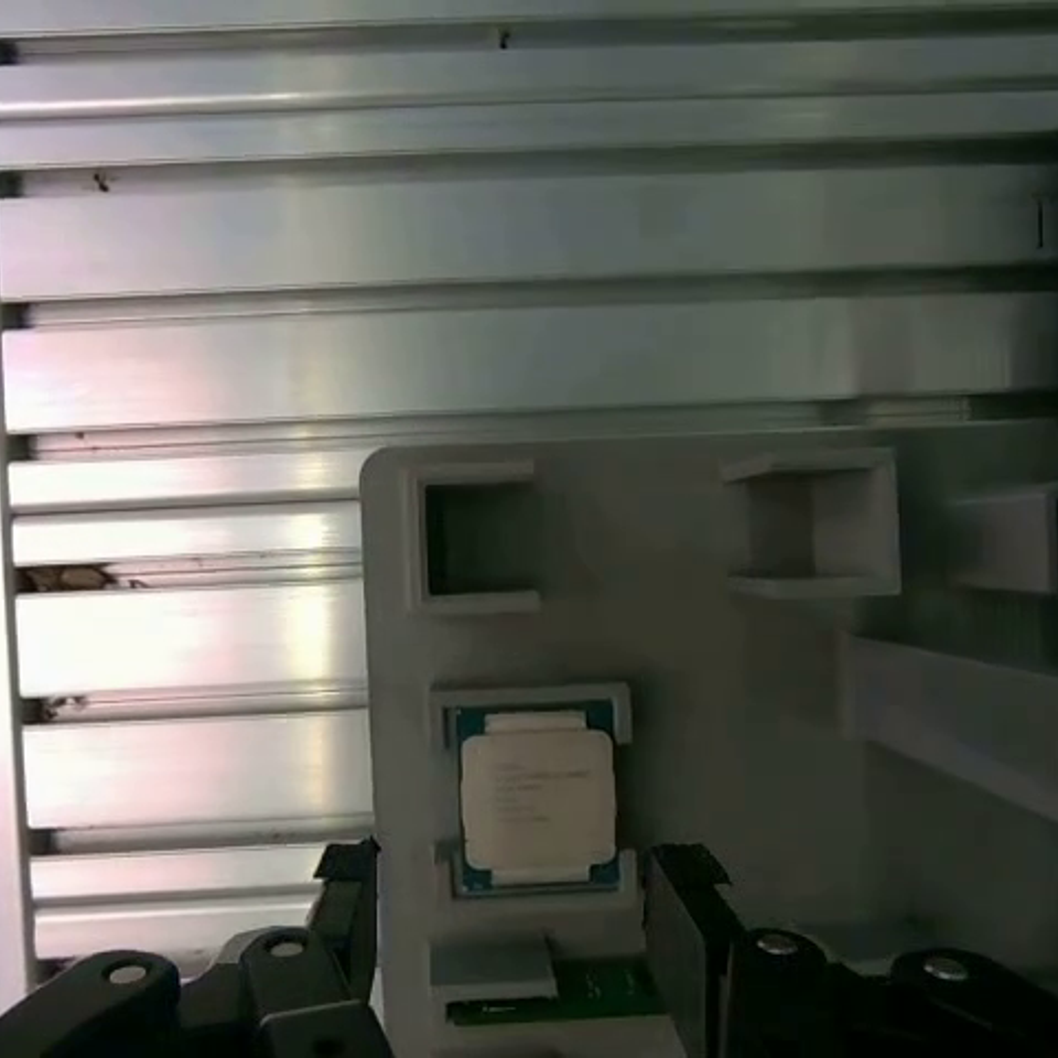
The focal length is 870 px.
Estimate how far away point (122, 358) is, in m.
0.261
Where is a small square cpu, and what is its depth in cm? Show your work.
Location: (538, 810)
Edge pixels: (536, 687), (546, 892)
Span in the image = √((546 - 536)² + (892 - 687)²) = 205 px
True span ≈ 6.0 cm
Depth = focal length · true span / span in the image = 870 · 6.0 / 205 = 25.5 cm
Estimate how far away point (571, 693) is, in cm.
24.7
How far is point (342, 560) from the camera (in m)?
0.265
